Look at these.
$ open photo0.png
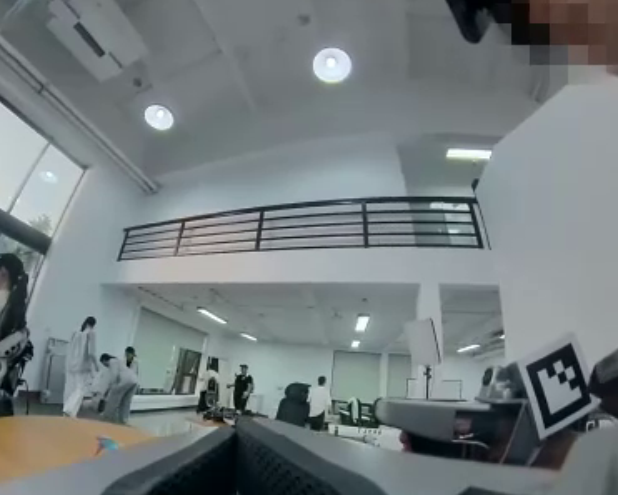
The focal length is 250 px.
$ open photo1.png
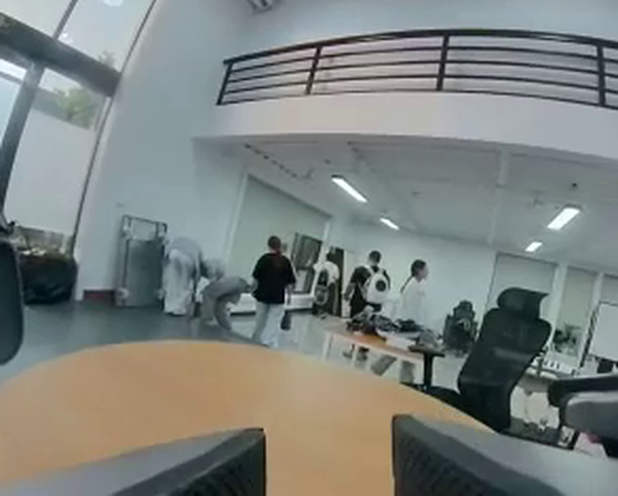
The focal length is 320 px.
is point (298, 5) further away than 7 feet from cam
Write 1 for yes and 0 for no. 1
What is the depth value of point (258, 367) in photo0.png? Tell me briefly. 18.6 feet or so.
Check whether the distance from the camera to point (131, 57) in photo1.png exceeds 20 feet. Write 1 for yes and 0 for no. 0
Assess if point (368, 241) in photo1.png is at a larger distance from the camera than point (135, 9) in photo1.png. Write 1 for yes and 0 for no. 1
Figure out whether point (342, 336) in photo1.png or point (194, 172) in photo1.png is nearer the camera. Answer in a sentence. It looks like point (342, 336) in photo1.png is nearer.
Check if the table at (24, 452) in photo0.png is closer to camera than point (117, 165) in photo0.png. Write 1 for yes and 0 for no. 1
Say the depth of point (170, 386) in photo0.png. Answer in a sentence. The depth is 16.3 feet.
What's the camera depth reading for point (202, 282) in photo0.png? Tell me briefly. 10.2 feet, roughly.
